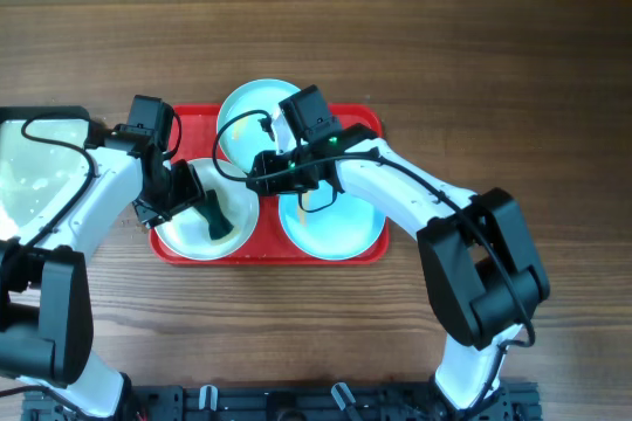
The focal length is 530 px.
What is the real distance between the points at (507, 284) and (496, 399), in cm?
27.8
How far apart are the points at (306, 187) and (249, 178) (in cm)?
10.1
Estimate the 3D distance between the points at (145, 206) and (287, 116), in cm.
24.8
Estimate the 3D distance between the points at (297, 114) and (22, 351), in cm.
44.7
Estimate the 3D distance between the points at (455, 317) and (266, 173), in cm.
37.6
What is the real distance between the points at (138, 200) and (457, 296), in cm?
49.0
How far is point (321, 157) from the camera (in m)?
0.664
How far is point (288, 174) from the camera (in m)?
0.789
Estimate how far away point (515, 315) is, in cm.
49.5
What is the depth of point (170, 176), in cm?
75.4
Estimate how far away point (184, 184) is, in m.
0.790
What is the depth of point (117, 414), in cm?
67.7
